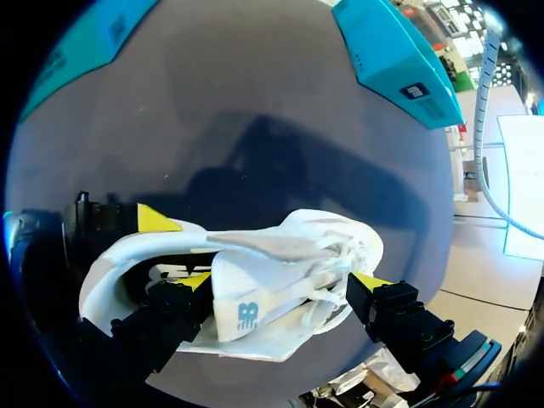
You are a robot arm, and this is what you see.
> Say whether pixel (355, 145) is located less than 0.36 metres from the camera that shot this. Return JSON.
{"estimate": true}
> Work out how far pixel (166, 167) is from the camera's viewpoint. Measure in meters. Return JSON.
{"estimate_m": 0.146}
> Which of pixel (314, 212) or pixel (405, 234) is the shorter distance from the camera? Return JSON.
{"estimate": "pixel (314, 212)"}
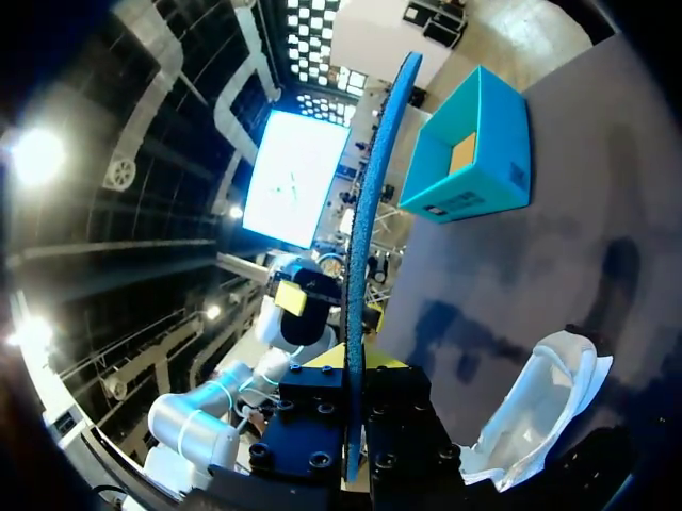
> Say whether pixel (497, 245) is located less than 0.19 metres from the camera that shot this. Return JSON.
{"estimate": false}
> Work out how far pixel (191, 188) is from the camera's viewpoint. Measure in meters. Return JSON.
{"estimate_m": 4.039}
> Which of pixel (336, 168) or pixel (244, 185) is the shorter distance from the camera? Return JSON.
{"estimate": "pixel (336, 168)"}
